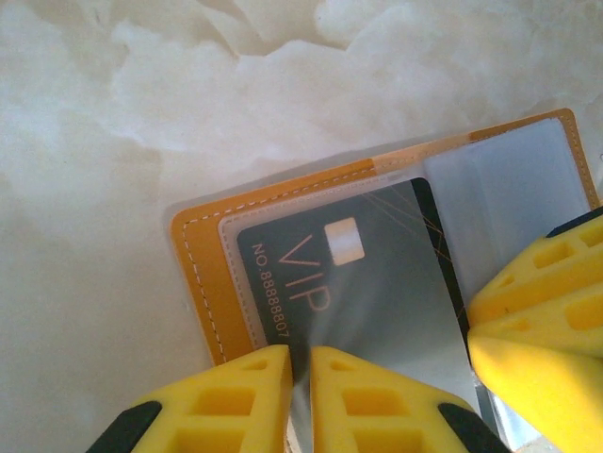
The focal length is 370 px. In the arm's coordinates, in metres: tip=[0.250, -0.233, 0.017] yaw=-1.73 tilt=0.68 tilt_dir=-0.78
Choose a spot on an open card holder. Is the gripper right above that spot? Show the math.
Open card holder: pixel (198, 283)
Where the gripper would land: (298, 365)
Gap right in the image ≈ -0.025 m
Gap up in the image ≈ 0.020 m
Image right, in the arm's axes = (cos(yaw), sin(yaw)) = (cos(-1.73), sin(-1.73)) = (-0.159, -0.987)
Image up, in the arm's axes = (-sin(yaw), cos(yaw)) = (0.987, -0.159)
Move = gap right × image right + gap up × image up = -0.025 × (-0.159, -0.987) + 0.020 × (0.987, -0.159) = (0.024, 0.021) m
New position = tip + move = (0.250, -0.233) + (0.024, 0.021) = (0.274, -0.212) m
Distance to move = √(0.024² + 0.021²) = 0.032 m
Lined up (within 0.02 m)? 0.032 ≥ 0.02, so no
